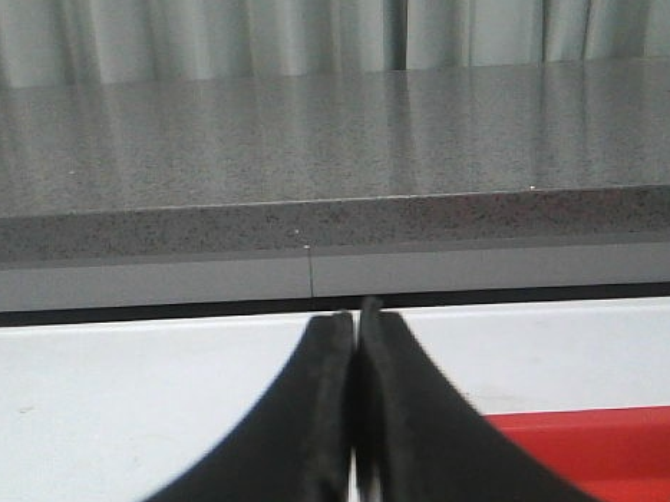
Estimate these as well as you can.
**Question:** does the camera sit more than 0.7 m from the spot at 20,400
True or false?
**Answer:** False

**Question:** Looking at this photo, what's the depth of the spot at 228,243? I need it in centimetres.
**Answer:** The depth is 55.3 cm.

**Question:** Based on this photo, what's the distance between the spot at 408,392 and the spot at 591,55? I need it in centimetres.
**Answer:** Just about 119.0 cm.

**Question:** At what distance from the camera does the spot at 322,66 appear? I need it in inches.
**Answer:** It's about 44.7 in away.

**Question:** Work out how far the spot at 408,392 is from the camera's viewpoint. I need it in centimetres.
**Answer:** 8.6 cm, roughly.

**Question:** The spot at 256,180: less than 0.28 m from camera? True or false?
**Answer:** False

